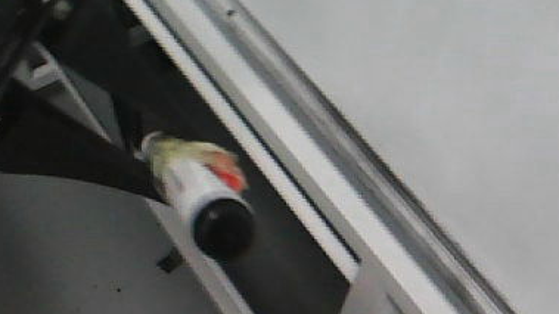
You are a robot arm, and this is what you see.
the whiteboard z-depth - 193 mm
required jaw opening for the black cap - 15 mm
